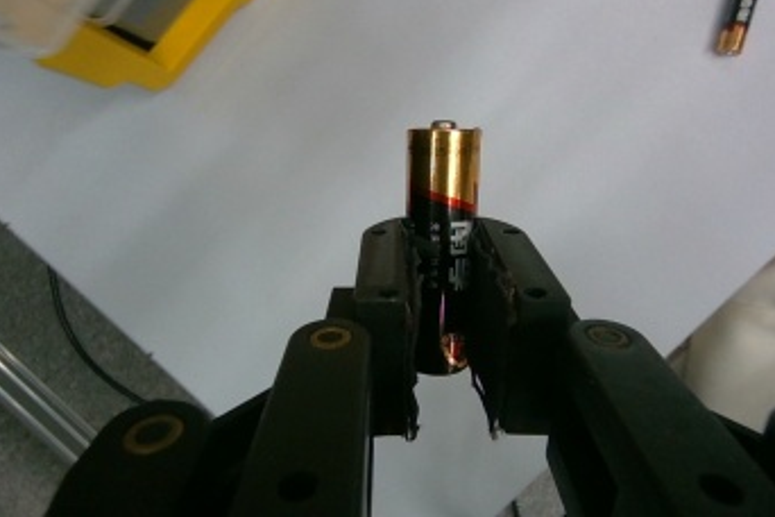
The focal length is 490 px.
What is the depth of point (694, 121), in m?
0.32
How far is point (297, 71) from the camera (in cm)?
30.8
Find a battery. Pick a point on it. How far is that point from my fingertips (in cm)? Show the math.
Where the fingertips would meet: at (436, 278), depth ≈ 11.4 cm
Battery: at (443, 146), depth ≈ 8.2 cm
Ahead = object depth − fingertip depth = 8.2 − 11.4 = -3.2 cm
Right of the fingertips ≈ -0.2 cm
Down from the fingertips ≈ -2.4 cm
Total distance = √(ahead² + right² + down²) = √((-3.2)² + (-0.2)² + (-2.4)²) = 4.0 cm
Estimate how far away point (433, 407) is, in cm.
34.1
